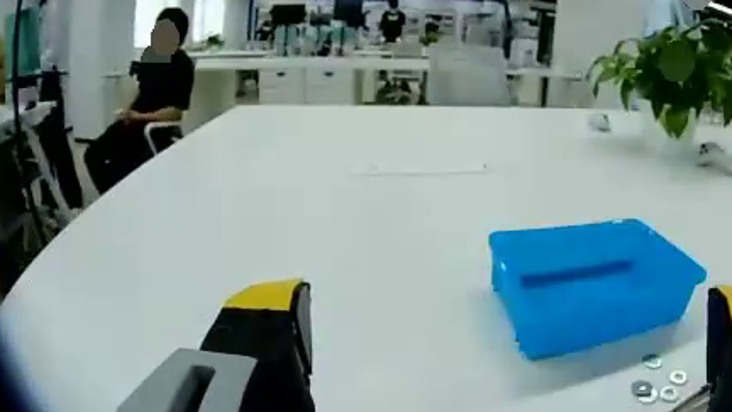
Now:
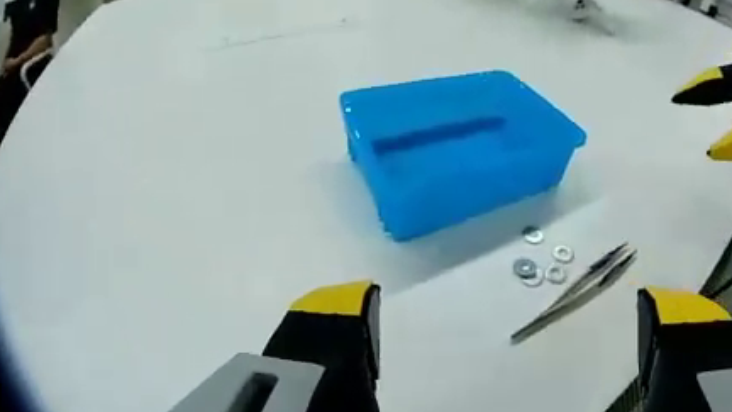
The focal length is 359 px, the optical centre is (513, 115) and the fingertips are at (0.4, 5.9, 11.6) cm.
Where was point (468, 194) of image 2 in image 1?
[599, 323]
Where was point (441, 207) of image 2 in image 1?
[573, 334]
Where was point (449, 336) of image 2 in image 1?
out of view
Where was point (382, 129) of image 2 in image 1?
[524, 267]
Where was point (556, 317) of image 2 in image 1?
out of view
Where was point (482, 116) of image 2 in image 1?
[614, 259]
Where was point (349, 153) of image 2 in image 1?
[492, 284]
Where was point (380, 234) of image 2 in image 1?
[515, 353]
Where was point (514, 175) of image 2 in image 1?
[639, 309]
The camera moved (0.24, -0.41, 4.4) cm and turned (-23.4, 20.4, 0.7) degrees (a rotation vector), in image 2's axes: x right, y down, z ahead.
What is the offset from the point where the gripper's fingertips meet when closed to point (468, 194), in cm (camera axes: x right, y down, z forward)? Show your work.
In image 1: (599, 323)
Lens distortion: too large to triangulate
Estimated depth ≈ 23.1 cm
Right of the camera ≈ -3.0 cm
Down from the camera ≈ 5.2 cm
Offset = (right, down, depth) - fingertips = (-3.0, 5.2, 23.1) - (0.4, 5.9, 11.6) = (-3.4, -0.7, 11.5) cm
Between the fingers? no
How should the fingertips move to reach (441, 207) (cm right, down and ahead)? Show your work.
In image 1: (573, 334)
Lens distortion: too large to triangulate
Estimated depth ≈ 22.2 cm
Right of the camera ≈ -4.7 cm
Down from the camera ≈ 5.9 cm
Offset = (right, down, depth) - fingertips = (-4.7, 5.9, 22.2) - (0.4, 5.9, 11.6) = (-5.1, 0.0, 10.6) cm
Between the fingers? no
